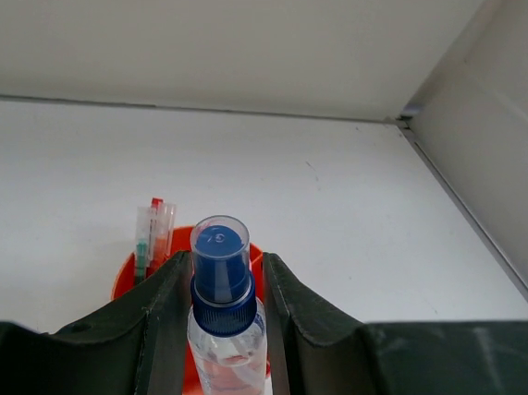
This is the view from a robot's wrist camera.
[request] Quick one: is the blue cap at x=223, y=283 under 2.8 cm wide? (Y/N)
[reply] Y
